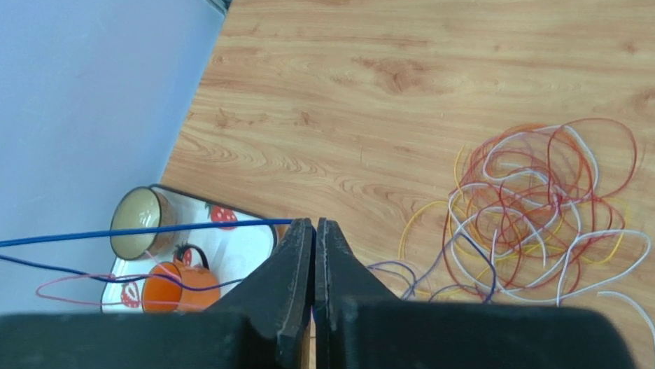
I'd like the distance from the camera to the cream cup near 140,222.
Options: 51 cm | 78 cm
78 cm
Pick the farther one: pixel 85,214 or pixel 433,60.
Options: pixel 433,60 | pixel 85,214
pixel 85,214
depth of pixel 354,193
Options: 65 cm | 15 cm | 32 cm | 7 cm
65 cm
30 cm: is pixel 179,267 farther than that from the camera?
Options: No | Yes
Yes
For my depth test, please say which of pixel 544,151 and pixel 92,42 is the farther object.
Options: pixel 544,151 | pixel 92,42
pixel 92,42
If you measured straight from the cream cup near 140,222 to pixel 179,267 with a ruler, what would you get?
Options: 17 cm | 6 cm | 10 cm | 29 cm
17 cm
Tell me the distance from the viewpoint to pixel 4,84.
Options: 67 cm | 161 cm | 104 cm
67 cm
